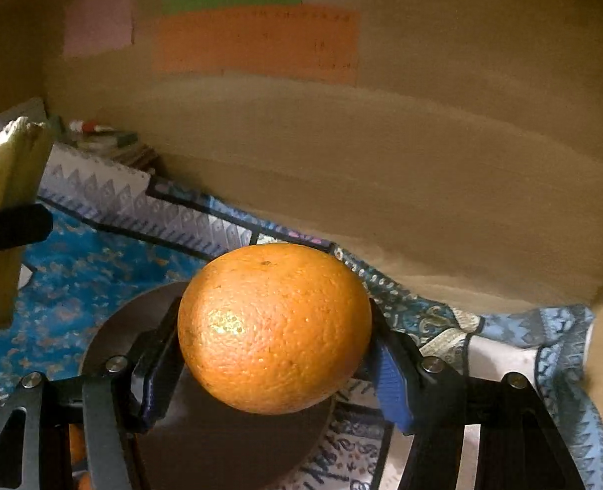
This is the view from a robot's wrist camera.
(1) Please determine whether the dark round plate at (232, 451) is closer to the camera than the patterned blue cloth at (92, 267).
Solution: Yes
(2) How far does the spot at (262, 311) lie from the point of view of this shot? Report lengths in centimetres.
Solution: 7.6cm
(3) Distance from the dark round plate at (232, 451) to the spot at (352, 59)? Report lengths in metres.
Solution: 0.291m
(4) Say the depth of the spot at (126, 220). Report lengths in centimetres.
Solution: 25.8cm
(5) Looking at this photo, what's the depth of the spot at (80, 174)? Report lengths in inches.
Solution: 8.4in
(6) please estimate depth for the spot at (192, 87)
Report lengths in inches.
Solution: 9.9in
